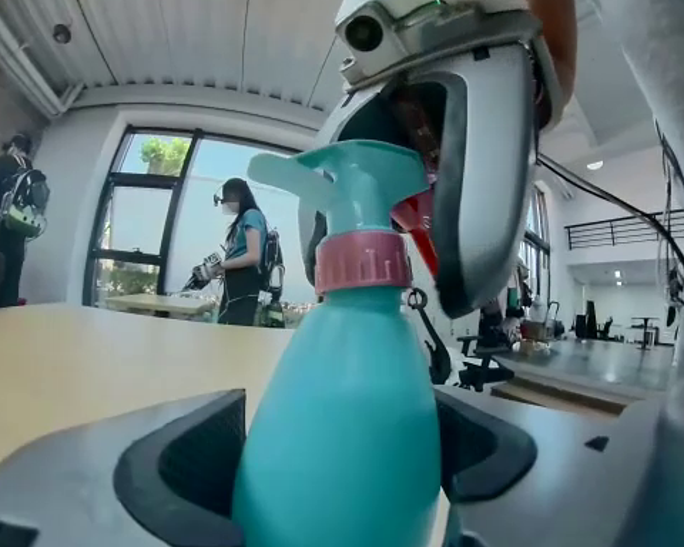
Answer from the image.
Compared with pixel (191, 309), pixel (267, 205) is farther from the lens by 1.23 meters.
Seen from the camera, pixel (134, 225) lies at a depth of 1.71 meters.
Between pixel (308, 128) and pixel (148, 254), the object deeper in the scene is pixel (308, 128).
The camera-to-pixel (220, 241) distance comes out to 2.08 meters.
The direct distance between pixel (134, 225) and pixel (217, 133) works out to 1.38 meters.
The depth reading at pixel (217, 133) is 2.05 meters.
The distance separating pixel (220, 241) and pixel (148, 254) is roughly 0.78 meters.
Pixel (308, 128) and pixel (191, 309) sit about 2.21 meters from each other.
